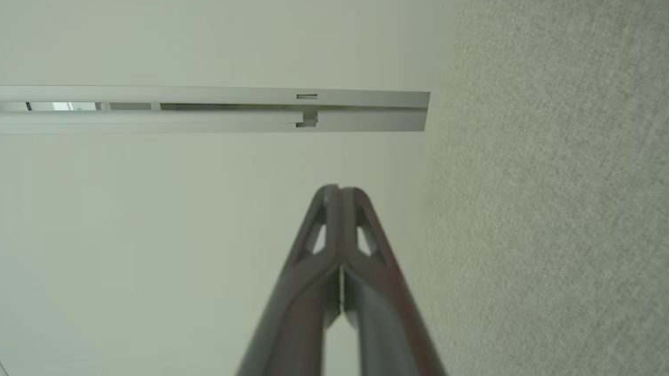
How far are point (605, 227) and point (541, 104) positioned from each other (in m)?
0.071

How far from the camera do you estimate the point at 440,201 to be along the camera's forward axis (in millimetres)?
372

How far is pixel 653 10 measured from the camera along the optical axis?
15.0 cm

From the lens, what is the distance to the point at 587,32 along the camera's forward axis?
0.602 feet

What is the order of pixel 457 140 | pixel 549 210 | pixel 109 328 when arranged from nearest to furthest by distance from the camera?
pixel 549 210 < pixel 457 140 < pixel 109 328

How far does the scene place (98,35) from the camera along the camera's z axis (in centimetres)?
51.1

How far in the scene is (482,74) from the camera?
11.28 inches

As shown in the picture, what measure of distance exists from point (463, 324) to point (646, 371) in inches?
6.74

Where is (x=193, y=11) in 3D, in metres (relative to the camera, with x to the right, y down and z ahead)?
(-0.169, -0.212, 0.508)

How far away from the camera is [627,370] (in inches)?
6.81

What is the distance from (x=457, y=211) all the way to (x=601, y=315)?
0.512 ft

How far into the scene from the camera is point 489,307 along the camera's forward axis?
0.939 ft

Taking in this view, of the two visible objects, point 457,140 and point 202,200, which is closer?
point 457,140

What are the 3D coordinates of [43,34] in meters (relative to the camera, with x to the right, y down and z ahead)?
(-0.355, -0.187, 0.507)

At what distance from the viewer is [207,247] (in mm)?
676

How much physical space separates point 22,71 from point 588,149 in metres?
0.622

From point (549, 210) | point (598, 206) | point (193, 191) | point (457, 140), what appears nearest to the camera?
point (598, 206)

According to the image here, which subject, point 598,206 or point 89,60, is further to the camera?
point 89,60

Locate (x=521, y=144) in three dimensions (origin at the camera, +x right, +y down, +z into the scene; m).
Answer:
(0.102, -0.024, 0.238)

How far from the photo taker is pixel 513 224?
251 millimetres

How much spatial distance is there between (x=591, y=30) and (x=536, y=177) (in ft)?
0.249

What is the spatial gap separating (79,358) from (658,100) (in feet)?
3.031

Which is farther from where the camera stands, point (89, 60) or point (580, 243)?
point (89, 60)
